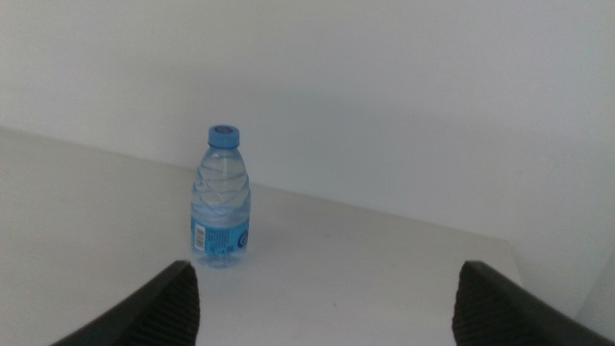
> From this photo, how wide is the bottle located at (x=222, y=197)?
6.1 cm
